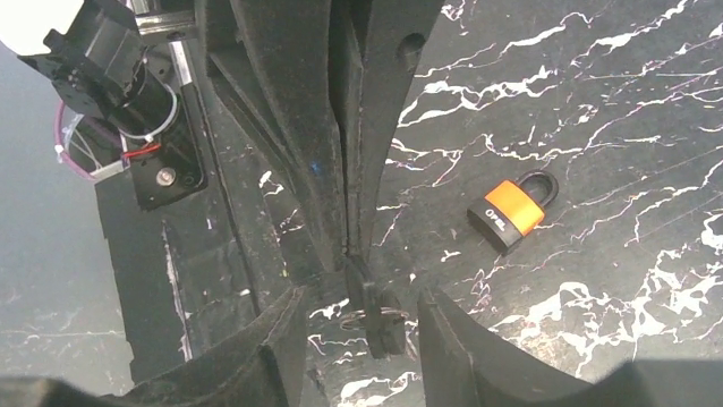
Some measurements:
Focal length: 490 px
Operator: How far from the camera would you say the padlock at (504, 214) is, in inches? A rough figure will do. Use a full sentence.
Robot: Measured from the camera, the padlock at (504, 214) is 15 inches away.
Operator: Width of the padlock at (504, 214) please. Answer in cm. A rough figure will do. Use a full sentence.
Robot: The padlock at (504, 214) has a width of 4 centimeters.
